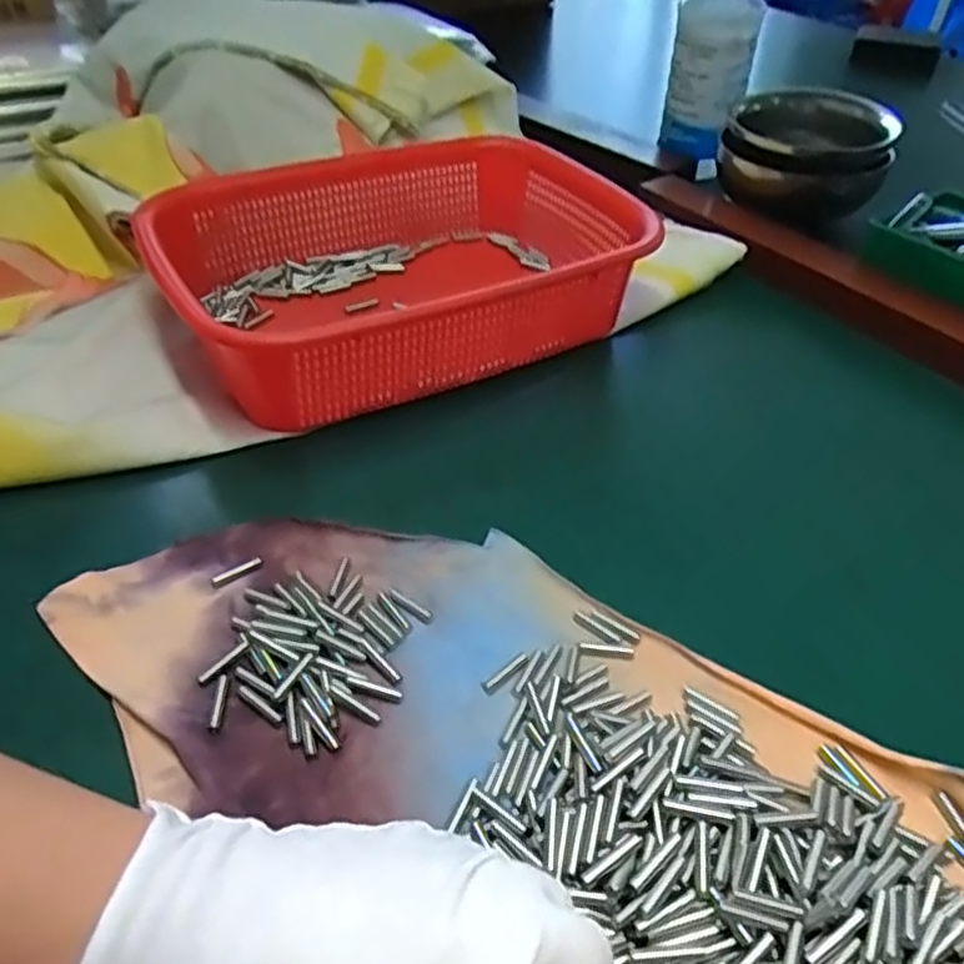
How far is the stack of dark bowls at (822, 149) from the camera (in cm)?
63.2
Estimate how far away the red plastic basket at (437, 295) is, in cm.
50.4
